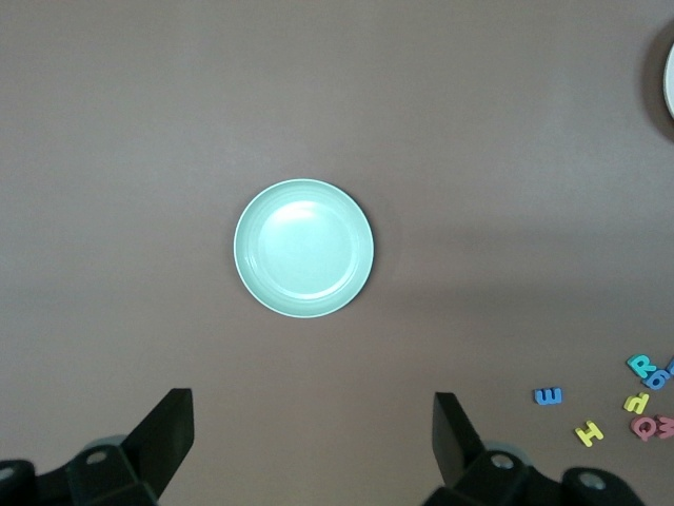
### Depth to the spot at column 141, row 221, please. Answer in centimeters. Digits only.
60.9

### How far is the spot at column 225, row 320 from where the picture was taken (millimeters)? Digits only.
627

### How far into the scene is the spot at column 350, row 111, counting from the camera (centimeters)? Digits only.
57.6

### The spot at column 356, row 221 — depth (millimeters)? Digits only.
583

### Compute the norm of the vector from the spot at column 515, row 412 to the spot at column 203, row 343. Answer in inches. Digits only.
19.6

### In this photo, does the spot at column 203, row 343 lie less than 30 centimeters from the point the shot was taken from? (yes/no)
No

